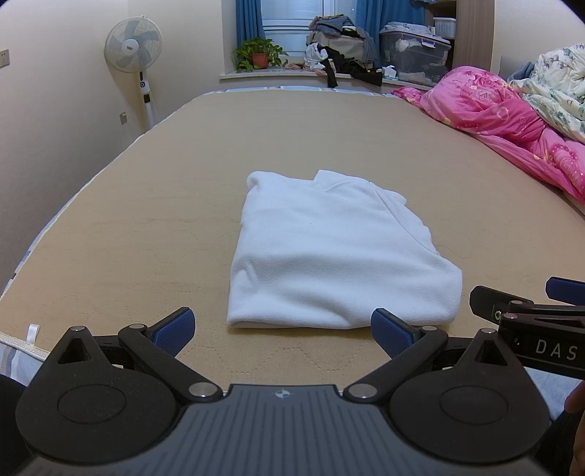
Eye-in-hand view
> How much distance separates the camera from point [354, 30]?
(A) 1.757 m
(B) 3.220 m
A
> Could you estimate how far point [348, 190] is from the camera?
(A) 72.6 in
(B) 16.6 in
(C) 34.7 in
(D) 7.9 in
B
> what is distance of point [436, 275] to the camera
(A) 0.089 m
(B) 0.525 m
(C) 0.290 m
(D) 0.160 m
C
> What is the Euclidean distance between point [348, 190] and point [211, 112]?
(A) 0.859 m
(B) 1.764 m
A
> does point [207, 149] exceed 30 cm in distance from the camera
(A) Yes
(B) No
A
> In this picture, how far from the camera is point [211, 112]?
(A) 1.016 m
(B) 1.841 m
A
